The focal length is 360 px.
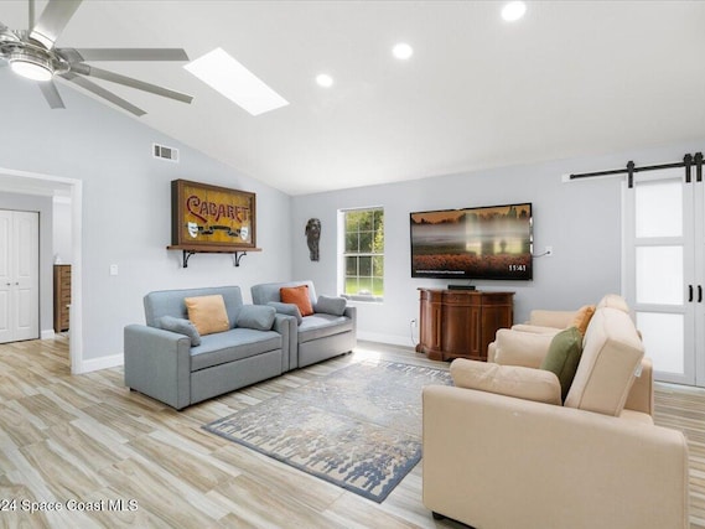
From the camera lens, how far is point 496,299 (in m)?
4.11

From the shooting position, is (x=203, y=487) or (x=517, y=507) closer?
(x=517, y=507)

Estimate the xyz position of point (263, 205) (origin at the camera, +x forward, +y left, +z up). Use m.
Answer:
(5.99, 1.48, 0.99)

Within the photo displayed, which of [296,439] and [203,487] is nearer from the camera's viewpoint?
[203,487]

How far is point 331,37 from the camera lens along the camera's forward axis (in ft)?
8.83

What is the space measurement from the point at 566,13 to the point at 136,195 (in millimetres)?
4694

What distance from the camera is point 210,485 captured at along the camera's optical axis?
6.63 feet

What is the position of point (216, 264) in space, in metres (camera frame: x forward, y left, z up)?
(5.34, 2.00, 0.00)

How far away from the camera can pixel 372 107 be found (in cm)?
351

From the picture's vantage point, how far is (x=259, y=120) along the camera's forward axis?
4.06 metres

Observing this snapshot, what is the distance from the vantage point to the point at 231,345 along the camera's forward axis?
130 inches

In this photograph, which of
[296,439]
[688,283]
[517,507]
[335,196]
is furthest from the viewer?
[335,196]

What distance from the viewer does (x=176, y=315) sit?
3643mm

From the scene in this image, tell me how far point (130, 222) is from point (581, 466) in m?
4.93

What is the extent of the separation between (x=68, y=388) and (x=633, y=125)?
5957mm

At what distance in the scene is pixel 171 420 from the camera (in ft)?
9.29

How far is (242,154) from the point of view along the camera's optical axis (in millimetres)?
5009

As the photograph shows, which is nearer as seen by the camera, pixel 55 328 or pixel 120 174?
pixel 120 174

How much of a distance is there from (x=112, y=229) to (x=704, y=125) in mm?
6222

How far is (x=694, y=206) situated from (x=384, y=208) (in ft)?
11.5

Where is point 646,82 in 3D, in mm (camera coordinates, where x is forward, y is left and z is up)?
(2713, -2321, 1438)

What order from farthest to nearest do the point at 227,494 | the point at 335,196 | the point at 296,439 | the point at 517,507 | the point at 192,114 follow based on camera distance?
the point at 335,196, the point at 192,114, the point at 296,439, the point at 227,494, the point at 517,507

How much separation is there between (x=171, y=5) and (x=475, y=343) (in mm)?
4239
